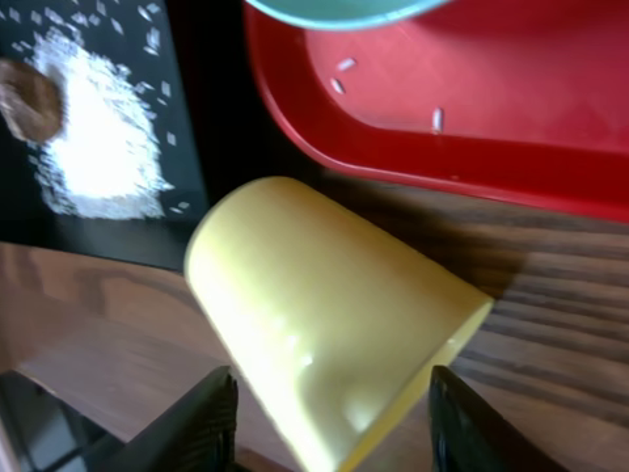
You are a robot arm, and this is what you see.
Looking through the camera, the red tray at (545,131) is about 11 centimeters away.
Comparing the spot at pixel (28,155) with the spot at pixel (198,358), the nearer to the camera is the spot at pixel (198,358).
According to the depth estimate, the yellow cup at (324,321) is 11 centimeters from the camera.
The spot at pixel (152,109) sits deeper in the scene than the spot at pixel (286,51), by 7 centimeters.
